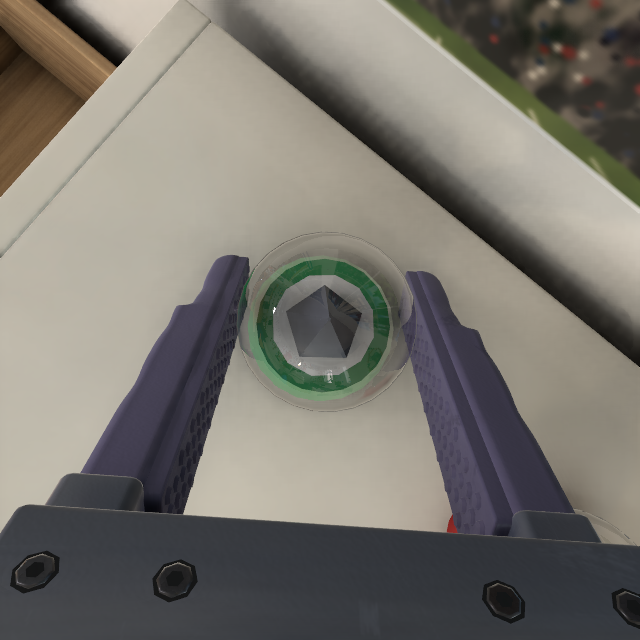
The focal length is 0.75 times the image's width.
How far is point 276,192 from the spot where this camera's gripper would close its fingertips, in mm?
50

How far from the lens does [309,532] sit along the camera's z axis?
0.060m

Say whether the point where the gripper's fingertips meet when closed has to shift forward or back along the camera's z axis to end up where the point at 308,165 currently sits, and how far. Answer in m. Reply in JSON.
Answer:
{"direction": "forward", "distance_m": 0.026}

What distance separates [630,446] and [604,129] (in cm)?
12.8

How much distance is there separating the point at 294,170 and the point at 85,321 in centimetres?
10.0

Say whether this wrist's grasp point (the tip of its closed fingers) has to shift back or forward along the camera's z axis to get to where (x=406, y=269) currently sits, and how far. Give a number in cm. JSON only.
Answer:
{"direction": "forward", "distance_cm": 2.5}

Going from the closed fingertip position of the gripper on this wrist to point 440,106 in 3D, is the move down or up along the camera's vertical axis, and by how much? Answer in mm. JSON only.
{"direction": "up", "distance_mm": 62}

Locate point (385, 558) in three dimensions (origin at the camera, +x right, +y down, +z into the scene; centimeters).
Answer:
(0.8, 2.9, 5.8)

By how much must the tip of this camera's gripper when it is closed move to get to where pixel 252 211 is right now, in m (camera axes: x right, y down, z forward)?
(-0.029, -0.031, 0.024)

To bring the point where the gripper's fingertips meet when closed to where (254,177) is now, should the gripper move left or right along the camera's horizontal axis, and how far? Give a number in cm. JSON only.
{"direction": "left", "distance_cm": 2.8}

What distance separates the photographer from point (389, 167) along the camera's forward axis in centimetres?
19.5

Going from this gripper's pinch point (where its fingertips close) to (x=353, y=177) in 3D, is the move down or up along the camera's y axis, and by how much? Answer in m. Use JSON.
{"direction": "up", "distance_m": 0.045}

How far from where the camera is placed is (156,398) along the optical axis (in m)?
0.095

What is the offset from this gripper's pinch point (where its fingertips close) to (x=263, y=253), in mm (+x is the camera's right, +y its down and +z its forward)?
(-24, -14, 23)

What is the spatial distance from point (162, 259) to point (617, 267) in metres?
0.170

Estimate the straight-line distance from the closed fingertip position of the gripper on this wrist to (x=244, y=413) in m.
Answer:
0.060

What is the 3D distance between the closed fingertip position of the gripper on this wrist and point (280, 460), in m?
0.070

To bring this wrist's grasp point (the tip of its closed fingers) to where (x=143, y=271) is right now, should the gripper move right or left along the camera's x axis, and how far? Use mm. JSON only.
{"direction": "left", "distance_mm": 71}

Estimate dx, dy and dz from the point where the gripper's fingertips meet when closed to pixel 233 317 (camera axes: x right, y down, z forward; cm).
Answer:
(-2.6, 1.1, -3.4)

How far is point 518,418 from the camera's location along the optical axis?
10.0 cm
